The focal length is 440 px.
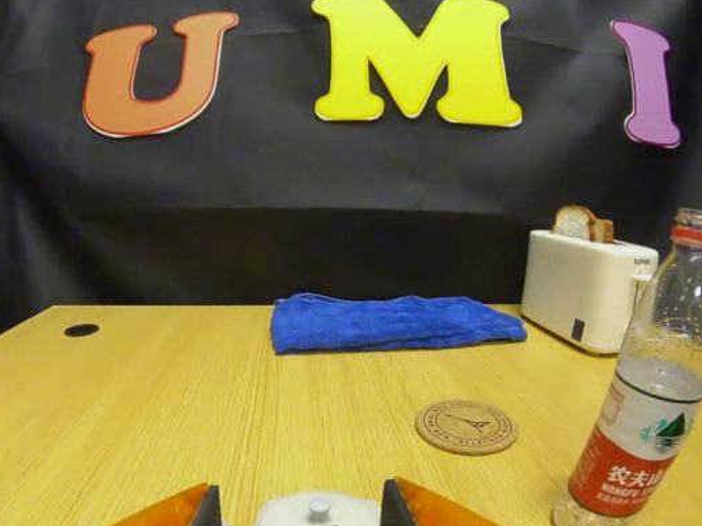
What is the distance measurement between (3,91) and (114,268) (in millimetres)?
510

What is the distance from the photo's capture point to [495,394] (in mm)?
391

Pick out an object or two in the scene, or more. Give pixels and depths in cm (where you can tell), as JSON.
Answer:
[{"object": "water bottle", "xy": [648, 387]}, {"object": "pale wooden worktop", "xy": [94, 417], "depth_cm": 30.2}, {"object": "white toaster", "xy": [587, 285], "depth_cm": 49.1}, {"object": "round coaster", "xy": [467, 426], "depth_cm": 32.5}, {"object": "folded blue cloth", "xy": [390, 322], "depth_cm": 54.8}]

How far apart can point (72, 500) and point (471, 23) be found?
34.44 inches

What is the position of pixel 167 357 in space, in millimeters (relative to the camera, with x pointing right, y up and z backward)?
(-212, -121, -454)

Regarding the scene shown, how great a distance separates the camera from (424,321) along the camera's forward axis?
0.556m

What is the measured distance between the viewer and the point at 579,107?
2.113 ft

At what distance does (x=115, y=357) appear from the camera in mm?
440

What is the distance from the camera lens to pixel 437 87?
2.120 feet

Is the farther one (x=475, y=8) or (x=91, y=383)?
(x=475, y=8)

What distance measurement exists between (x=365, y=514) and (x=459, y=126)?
65.0 cm

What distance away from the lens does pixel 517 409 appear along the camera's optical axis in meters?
0.358

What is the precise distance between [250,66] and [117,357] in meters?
0.561

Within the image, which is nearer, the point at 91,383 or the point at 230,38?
the point at 91,383

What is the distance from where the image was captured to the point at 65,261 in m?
0.677

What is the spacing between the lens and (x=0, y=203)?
62.8 cm

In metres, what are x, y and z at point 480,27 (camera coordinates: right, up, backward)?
(0.235, 0.473, -0.629)
